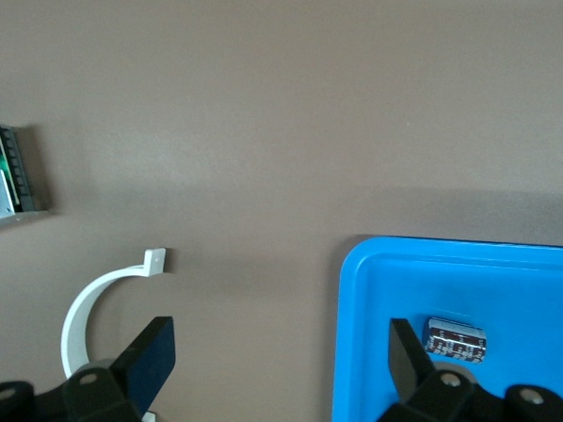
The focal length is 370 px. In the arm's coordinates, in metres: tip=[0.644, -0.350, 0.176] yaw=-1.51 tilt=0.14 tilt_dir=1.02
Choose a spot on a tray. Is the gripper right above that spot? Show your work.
Tray: at (534, 297)
Where the gripper would land: (315, 263)
Error right in the picture ≈ 0.195 m
Error up in the picture ≈ -0.029 m
Picture right, in the arm's axes = (cos(yaw), sin(yaw)) = (cos(-1.51), sin(-1.51)) = (0.061, -0.998)
Picture up, in the arm's axes = (-sin(yaw), cos(yaw)) = (0.998, 0.061)
Move = error right · picture right + error up · picture up = 0.195 · (0.061, -0.998) + (-0.029) · (0.998, 0.061) = (-0.017, -0.196) m
New position = tip + move = (0.644, -0.350) + (-0.017, -0.196) = (0.627, -0.546) m
Length of the move = √((-0.017)² + (-0.196)²) = 0.197 m
Lined up (within 0.02 m)? 0.197 ≥ 0.02, so no
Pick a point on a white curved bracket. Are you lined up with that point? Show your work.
White curved bracket: at (73, 351)
Where the gripper would land: (315, 263)
Error right in the picture ≈ -0.244 m
Error up in the picture ≈ -0.087 m
Picture right, in the arm's axes = (cos(yaw), sin(yaw)) = (cos(-1.51), sin(-1.51)) = (0.061, -0.998)
Picture up, in the arm's axes = (-sin(yaw), cos(yaw)) = (0.998, 0.061)
Move = error right · picture right + error up · picture up = -0.244 · (0.061, -0.998) + (-0.087) · (0.998, 0.061) = (-0.102, 0.238) m
New position = tip + move = (0.644, -0.350) + (-0.102, 0.238) = (0.542, -0.112) m
Length of the move = √((-0.102)² + 0.238²) = 0.259 m
Lined up (within 0.02 m)? 0.259 ≥ 0.02, so no
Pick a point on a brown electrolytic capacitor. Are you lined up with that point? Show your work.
Brown electrolytic capacitor: at (458, 341)
Where the gripper would land: (315, 263)
Error right in the picture ≈ 0.122 m
Error up in the picture ≈ -0.059 m
Picture right, in the arm's axes = (cos(yaw), sin(yaw)) = (cos(-1.51), sin(-1.51)) = (0.061, -0.998)
Picture up, in the arm's axes = (-sin(yaw), cos(yaw)) = (0.998, 0.061)
Move = error right · picture right + error up · picture up = 0.122 · (0.061, -0.998) + (-0.059) · (0.998, 0.061) = (-0.051, -0.125) m
New position = tip + move = (0.644, -0.350) + (-0.051, -0.125) = (0.593, -0.475) m
Length of the move = √((-0.051)² + (-0.125)²) = 0.135 m
Lined up (within 0.02 m)? 0.135 ≥ 0.02, so no
